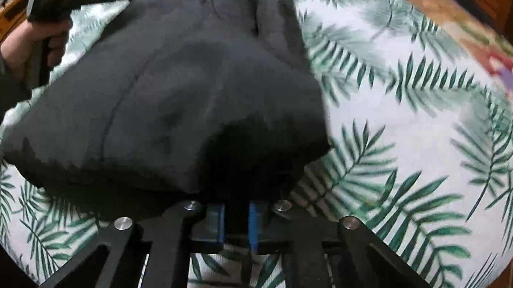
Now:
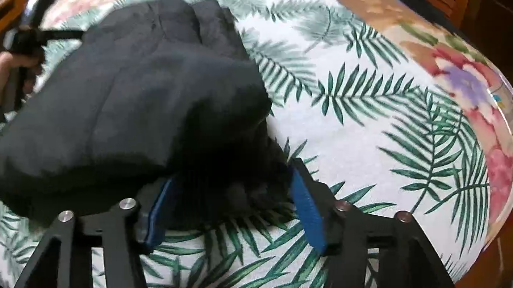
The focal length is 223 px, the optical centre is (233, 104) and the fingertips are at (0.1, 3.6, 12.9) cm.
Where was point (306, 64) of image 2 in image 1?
[375, 51]
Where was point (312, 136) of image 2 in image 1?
[389, 123]
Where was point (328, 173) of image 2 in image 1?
[405, 161]
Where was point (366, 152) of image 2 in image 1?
[439, 143]
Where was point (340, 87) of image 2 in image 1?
[410, 77]
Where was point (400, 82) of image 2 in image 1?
[463, 78]
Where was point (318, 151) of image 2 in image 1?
[396, 138]
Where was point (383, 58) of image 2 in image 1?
[445, 53]
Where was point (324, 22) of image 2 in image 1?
[386, 11]
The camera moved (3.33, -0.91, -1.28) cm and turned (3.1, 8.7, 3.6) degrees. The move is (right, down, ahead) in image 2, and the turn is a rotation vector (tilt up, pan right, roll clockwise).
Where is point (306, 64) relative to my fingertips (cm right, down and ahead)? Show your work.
Same point in image 1: (375, 51)
Lens distortion: too large to triangulate
Depth: about 22.3 cm
Right of the camera: about 7.6 cm
Down from the camera: about -4.1 cm
Offset = (right, down, depth) - fingertips = (7.6, -4.1, 22.3) - (0.1, 3.6, 12.9) = (7.5, -7.7, 9.4) cm
Between the fingers? no
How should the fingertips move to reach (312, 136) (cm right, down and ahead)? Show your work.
Same point in image 1: (389, 123)
Lens distortion: too large to triangulate
Depth: about 16.0 cm
Right of the camera: about 5.9 cm
Down from the camera: about 2.5 cm
Offset = (right, down, depth) - fingertips = (5.9, 2.5, 16.0) - (0.1, 3.6, 12.9) = (5.8, -1.1, 3.1) cm
Between the fingers? no
